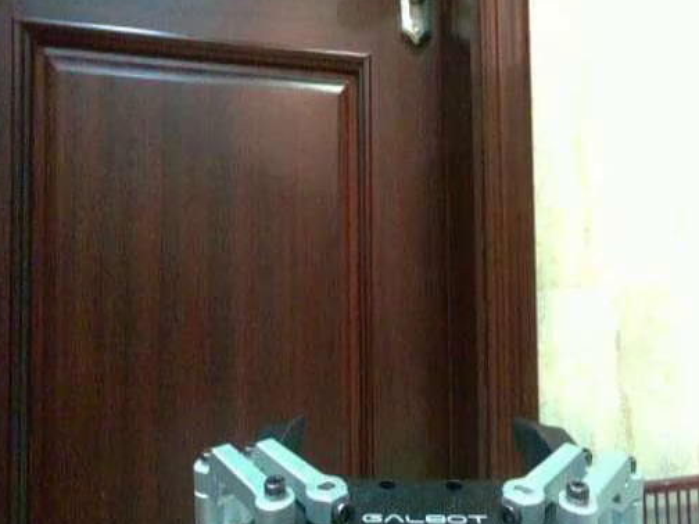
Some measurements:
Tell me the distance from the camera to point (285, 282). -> Point (285, 282) sits about 617 millimetres away.
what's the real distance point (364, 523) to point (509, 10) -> 572 millimetres or so.
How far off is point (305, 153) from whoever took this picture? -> 633 millimetres, roughly.
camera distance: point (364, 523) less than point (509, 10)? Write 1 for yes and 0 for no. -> 1
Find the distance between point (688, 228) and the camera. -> About 598 millimetres.
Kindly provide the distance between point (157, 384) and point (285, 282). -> I'd say 185 millimetres.
